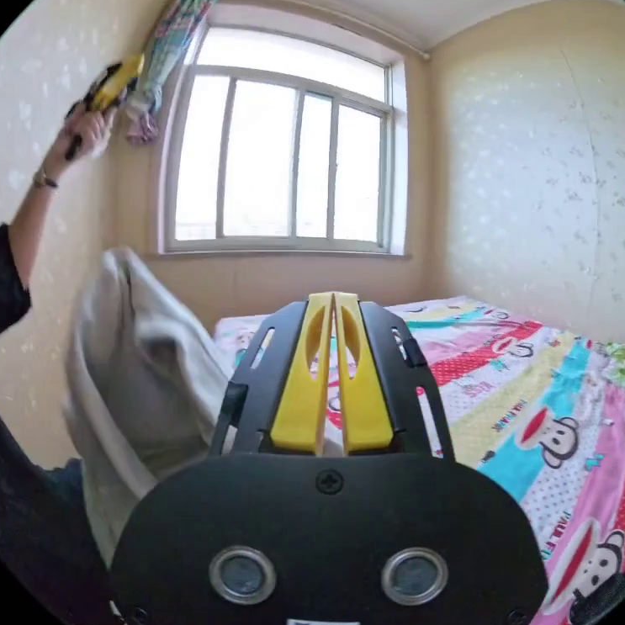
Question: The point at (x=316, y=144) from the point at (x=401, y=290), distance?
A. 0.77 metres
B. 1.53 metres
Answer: B

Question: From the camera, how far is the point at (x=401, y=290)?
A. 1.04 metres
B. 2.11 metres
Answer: B

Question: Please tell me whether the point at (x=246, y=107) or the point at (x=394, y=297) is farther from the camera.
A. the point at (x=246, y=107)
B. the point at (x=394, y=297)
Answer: B

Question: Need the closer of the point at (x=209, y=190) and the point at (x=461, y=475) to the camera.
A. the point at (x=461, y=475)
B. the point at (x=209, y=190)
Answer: A

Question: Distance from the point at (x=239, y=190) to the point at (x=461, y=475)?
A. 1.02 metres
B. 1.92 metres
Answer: B

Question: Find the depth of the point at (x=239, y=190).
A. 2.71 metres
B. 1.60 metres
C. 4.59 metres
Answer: B

